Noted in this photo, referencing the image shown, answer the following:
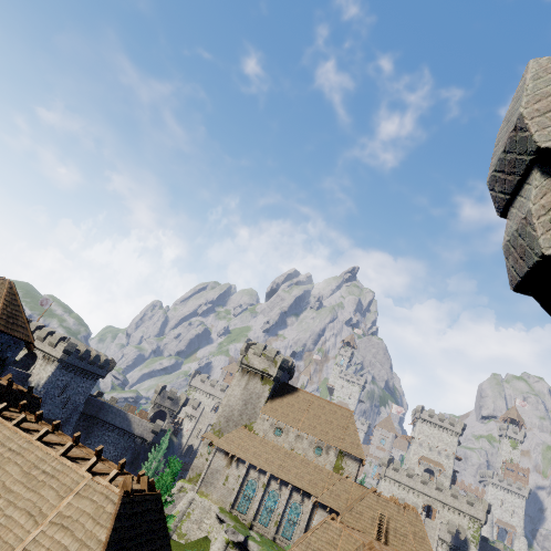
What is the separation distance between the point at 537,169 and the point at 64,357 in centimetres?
6164

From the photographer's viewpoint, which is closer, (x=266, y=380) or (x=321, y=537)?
(x=321, y=537)

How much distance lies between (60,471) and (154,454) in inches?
2132

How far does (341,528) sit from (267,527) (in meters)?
18.7

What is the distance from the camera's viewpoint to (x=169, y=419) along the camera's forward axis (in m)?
72.8

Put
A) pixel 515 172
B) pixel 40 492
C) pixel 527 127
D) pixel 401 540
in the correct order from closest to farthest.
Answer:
pixel 527 127 → pixel 515 172 → pixel 40 492 → pixel 401 540

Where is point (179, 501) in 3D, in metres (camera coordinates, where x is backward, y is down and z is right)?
(-47.13, 28.60, -11.91)

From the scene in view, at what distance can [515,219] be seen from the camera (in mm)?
4307

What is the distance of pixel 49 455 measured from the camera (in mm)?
13924

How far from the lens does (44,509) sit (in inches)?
487

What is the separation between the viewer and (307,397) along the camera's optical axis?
179 ft

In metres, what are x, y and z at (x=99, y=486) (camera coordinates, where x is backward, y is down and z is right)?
(-13.06, 7.30, -6.07)

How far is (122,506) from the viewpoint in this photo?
12.8 meters

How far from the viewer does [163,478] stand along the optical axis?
19.3 metres

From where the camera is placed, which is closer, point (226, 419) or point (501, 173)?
point (501, 173)

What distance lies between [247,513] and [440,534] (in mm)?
46721

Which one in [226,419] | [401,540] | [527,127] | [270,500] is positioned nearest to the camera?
[527,127]

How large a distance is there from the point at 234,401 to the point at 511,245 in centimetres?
5384

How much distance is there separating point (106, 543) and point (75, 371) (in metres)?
52.4

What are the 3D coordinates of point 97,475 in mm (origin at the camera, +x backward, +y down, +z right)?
(-14271, 7567, -6688)

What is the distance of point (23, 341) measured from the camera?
63.6 ft

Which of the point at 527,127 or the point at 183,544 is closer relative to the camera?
the point at 527,127

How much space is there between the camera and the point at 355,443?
48.5 meters
